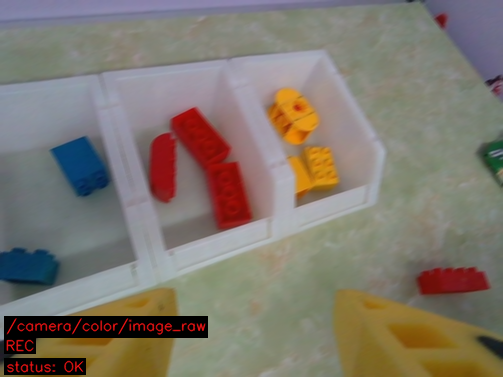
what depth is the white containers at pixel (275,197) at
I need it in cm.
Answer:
27 centimetres
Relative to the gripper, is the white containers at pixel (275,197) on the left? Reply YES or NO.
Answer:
NO
